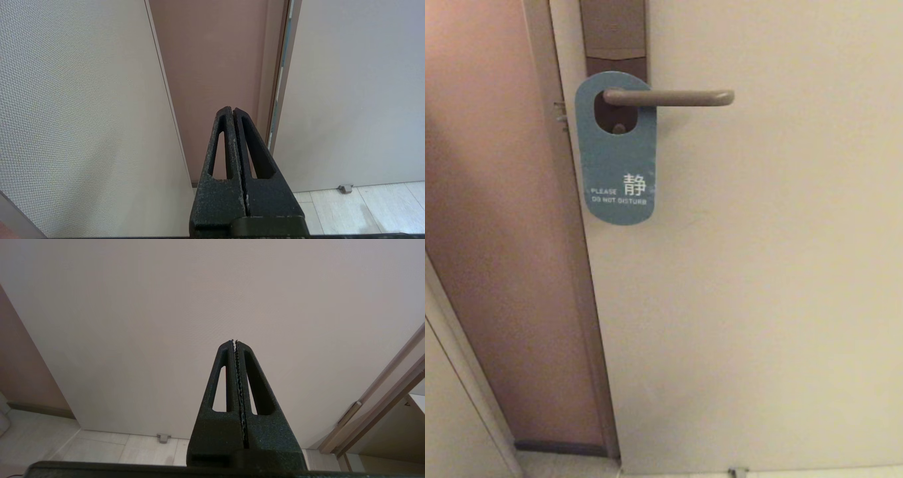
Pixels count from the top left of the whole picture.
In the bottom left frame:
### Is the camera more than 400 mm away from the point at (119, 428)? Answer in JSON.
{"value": true}

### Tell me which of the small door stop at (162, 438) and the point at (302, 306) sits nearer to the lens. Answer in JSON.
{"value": "point at (302, 306)"}

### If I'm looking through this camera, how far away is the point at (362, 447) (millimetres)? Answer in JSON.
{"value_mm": 743}

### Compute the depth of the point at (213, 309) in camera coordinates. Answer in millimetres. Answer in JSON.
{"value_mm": 462}

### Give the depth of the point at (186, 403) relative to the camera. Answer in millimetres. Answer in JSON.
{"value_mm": 678}

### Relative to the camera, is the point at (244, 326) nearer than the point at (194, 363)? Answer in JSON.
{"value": true}

